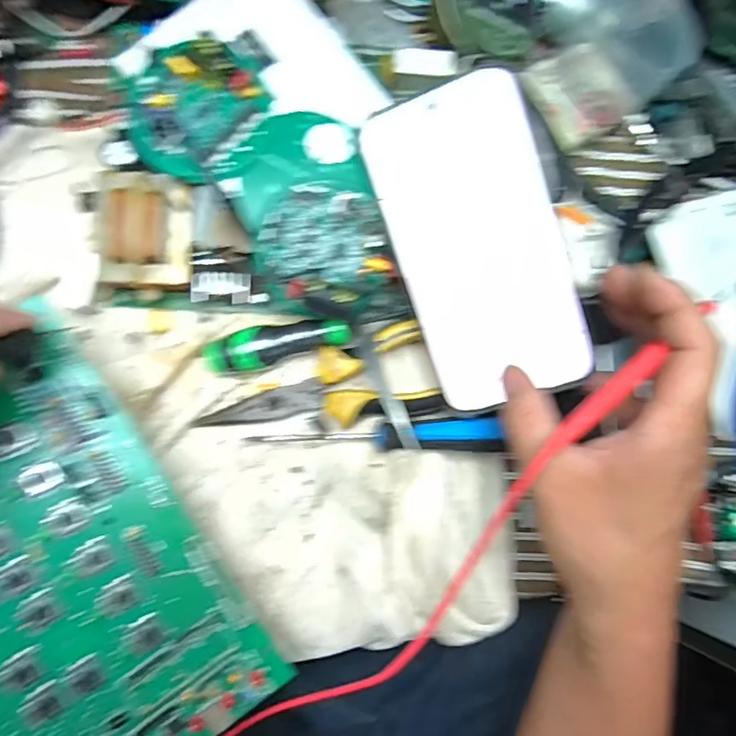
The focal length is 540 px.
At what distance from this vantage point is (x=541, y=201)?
0.275 meters

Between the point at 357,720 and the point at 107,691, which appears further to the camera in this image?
the point at 357,720

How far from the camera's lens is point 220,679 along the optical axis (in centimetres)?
25.0

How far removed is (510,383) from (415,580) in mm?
124

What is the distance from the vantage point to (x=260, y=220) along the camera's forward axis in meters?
0.281

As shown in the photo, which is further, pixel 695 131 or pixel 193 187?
pixel 695 131

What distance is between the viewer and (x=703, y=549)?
34.1cm

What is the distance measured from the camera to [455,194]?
11.21 inches

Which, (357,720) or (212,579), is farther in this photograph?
(357,720)

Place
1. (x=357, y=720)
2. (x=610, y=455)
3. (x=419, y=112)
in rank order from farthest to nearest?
(x=357, y=720), (x=419, y=112), (x=610, y=455)

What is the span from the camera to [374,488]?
0.307 m

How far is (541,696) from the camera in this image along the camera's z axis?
28.7 centimetres

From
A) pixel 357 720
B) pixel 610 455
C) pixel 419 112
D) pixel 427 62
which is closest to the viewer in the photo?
pixel 610 455

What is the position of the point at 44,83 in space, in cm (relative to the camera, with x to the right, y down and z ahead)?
(-19.1, -16.7, 33.0)

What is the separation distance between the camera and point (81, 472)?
0.806 ft

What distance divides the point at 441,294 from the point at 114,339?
0.188 meters

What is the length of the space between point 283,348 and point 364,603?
0.152m

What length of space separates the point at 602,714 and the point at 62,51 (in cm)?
46.6

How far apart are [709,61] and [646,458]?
0.294m

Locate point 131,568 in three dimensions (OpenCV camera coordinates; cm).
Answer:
(-11.1, 9.4, 24.6)

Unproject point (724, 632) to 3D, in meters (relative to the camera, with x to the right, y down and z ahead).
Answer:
(0.404, 0.301, 0.598)

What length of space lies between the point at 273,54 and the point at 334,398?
184 millimetres

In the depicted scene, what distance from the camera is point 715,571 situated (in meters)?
0.345
